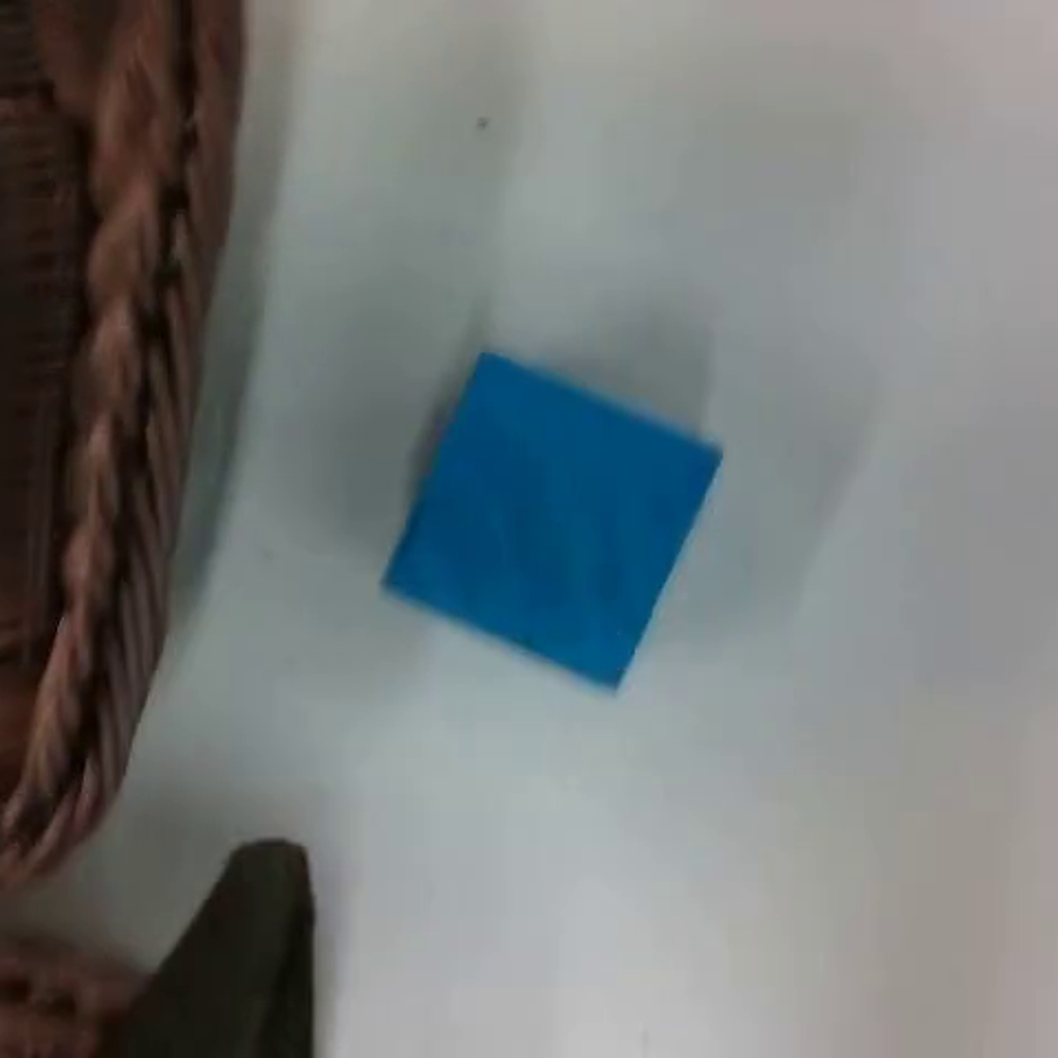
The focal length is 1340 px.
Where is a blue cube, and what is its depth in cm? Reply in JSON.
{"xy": [558, 505], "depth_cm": 24.6}
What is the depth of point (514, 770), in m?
0.295
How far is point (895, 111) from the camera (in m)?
0.285
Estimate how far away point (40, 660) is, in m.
0.294
